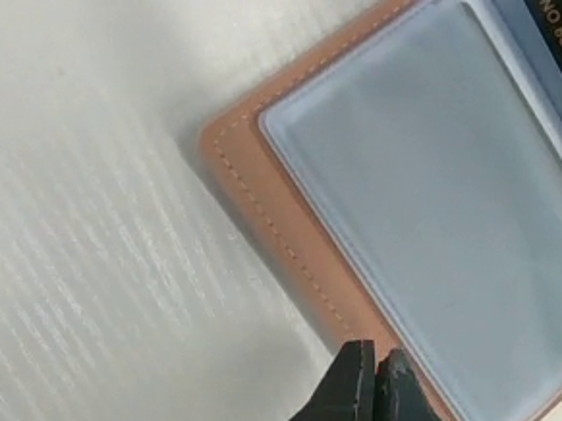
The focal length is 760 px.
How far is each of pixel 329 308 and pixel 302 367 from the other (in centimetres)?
1.5

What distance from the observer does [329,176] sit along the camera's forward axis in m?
0.16

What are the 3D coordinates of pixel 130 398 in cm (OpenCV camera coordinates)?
(-3.1, 4.0, 16.0)

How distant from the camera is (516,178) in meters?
0.17

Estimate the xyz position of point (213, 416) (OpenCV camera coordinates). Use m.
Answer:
(-0.015, 0.045, 0.164)

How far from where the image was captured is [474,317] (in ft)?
0.56

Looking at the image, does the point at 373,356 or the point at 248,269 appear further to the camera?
the point at 248,269

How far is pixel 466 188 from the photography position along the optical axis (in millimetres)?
170

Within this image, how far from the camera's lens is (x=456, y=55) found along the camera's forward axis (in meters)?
0.17

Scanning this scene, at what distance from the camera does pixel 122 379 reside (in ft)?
0.52

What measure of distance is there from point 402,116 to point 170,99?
1.95 inches

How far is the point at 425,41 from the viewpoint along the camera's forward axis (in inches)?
6.62

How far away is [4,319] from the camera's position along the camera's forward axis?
15.5 cm

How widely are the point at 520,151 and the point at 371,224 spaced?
41 millimetres

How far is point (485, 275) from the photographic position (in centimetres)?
17.1

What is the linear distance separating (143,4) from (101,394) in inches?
3.18

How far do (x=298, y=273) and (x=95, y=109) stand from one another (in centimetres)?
5.3

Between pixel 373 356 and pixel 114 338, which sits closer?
pixel 373 356

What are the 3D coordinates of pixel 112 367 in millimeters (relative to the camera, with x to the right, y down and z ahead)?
(-35, 33, 159)

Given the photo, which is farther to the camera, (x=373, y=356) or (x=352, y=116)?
(x=352, y=116)

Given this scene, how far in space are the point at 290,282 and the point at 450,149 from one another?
4.7 centimetres
